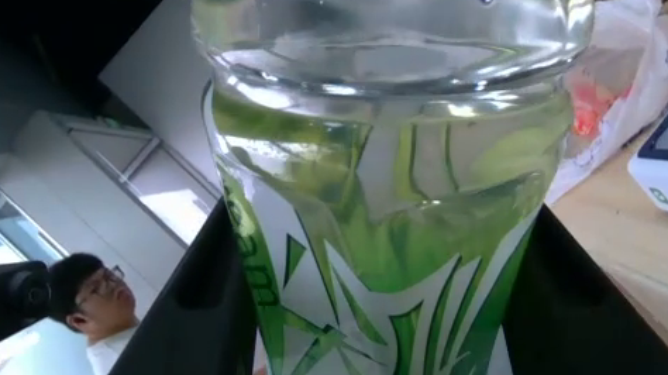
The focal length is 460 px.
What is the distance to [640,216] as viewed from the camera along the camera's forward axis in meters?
0.474

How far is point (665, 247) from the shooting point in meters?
0.408

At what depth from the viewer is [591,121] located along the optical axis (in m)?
0.640

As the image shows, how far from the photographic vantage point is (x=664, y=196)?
0.395 meters

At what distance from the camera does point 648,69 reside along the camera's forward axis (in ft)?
1.924

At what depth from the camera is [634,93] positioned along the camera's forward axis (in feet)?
1.934
